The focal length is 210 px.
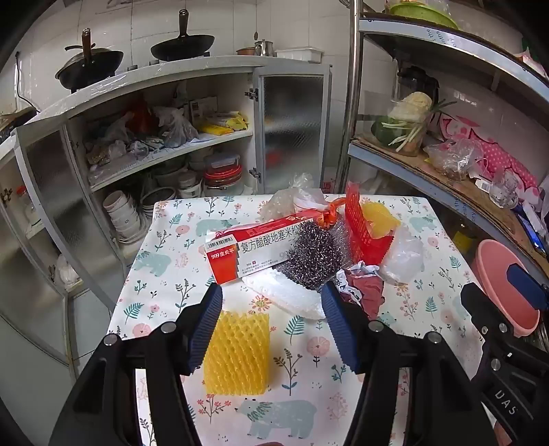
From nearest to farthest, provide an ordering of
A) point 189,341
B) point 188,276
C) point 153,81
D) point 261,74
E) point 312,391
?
point 189,341, point 312,391, point 188,276, point 153,81, point 261,74

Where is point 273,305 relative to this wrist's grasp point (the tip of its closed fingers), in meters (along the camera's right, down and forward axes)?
(0.001, 0.040, 0.079)

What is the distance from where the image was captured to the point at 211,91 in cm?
101.2

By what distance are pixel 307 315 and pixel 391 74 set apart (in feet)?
3.189

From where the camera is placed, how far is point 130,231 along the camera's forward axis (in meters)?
0.796

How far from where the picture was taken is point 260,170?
0.994 meters

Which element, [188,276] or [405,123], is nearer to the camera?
[188,276]

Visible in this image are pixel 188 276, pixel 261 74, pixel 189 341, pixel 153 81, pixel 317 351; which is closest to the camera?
pixel 189 341

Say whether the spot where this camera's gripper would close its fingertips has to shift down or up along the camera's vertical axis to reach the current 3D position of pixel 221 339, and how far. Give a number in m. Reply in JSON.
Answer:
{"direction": "down", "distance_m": 0.053}

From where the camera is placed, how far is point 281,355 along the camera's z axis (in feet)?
0.553

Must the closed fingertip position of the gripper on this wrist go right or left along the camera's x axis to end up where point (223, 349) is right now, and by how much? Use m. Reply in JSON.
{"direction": "left", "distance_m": 0.040}

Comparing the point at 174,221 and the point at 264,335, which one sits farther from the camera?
the point at 174,221

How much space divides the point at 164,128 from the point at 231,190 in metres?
0.466

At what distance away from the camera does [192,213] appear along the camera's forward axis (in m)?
0.319

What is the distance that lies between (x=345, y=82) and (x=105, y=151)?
44.25 inches

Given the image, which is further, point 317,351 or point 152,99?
point 152,99

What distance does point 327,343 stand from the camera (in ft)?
0.581

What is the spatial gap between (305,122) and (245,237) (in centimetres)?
60.1

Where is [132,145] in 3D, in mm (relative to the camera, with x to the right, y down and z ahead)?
(-589, -367, 684)

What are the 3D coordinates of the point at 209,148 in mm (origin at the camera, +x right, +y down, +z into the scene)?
(-376, -497, 1137)

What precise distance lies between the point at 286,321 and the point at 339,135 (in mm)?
596

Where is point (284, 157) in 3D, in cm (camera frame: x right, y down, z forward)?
(4.8, -31.0, 83.4)

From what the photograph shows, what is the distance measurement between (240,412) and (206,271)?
0.163 metres

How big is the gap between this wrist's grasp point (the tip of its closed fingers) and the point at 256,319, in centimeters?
5.9

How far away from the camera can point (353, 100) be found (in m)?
0.473

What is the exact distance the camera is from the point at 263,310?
204 mm

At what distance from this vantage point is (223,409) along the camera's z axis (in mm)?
128
